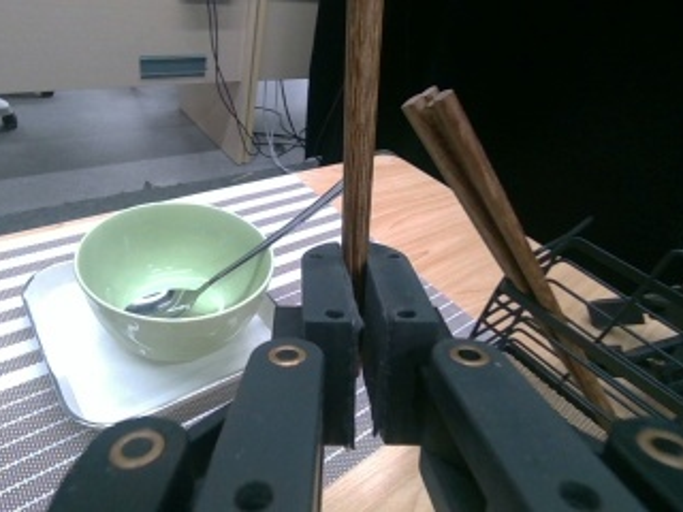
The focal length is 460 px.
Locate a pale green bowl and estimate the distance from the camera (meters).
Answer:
(173, 269), 0.337 meters

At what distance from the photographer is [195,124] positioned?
6.298 ft

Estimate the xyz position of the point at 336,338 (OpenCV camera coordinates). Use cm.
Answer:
(-0.1, 1.4, 7.7)

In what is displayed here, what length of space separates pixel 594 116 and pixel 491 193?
0.906 metres

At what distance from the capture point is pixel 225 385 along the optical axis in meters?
0.292

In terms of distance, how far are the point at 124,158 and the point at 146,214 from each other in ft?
4.744

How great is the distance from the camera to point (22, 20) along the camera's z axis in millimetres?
1064

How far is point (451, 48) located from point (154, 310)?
1.197m

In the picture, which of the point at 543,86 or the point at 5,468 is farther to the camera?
the point at 543,86

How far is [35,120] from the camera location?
1.657m

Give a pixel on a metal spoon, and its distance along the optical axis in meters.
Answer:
(171, 301), 0.306 meters

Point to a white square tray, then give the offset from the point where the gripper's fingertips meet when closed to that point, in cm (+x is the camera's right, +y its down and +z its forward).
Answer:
(80,370), offset (-16.4, 6.4, 16.3)

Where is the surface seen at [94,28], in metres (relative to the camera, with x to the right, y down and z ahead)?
(-0.656, -0.606, 1.175)

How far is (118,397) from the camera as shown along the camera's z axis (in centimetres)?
26.9

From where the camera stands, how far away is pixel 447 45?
127.1 cm

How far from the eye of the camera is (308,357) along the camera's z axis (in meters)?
0.071

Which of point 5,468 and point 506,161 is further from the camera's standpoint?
point 506,161

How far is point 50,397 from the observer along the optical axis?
262 millimetres

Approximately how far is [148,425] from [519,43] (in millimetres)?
1186

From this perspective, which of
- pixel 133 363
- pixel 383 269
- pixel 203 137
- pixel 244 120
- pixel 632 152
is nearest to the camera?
pixel 383 269
